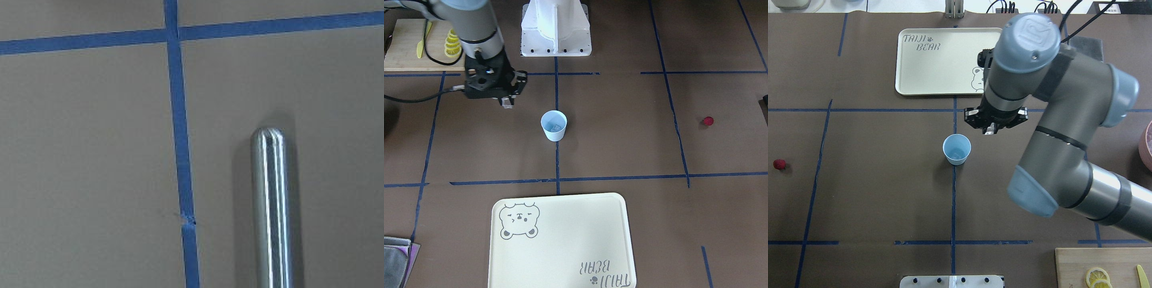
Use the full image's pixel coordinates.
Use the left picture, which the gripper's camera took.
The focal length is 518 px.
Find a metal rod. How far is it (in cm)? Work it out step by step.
Position in the image: (274, 254)
Endpoints: (257, 252), (291, 251)
Size in the image = √((291 − 257)² + (252 − 251)²) = 34 px
Physical size ≈ 2.3 cm
Depth = focal length × physical size / size in the image = 518 × 2.3 / 34 = 35.0 cm
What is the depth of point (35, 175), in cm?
37.5
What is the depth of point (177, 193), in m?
0.38
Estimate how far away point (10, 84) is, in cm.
37.3
